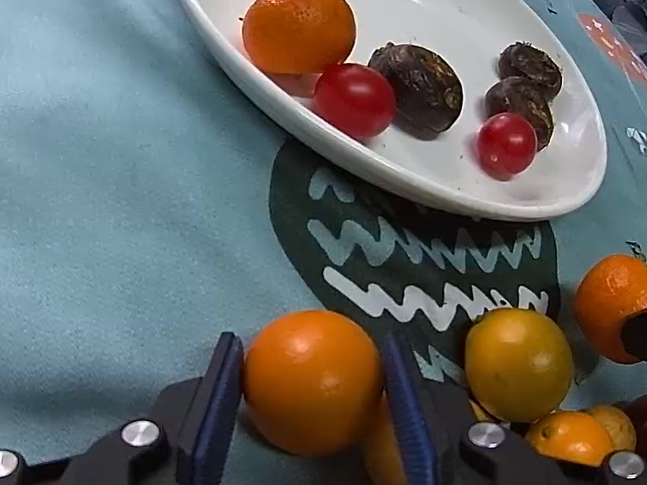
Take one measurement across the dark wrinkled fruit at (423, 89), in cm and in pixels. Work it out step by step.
Actual span ≈ 4.3 cm
Edge pixels: (398, 44), (446, 130)
Span in the image = √((446 - 398)² + (130 - 44)²) = 98 px
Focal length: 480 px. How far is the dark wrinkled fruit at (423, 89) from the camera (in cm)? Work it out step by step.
Depth = focal length × actual span / span in the image = 480 × 4.3 / 98 = 21.1 cm
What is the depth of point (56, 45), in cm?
16.6
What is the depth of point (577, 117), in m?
0.255
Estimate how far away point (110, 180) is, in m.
0.148
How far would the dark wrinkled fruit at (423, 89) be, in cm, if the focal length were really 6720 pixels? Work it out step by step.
Depth = focal length × actual span / span in the image = 6720 × 4.3 / 98 = 294.9 cm
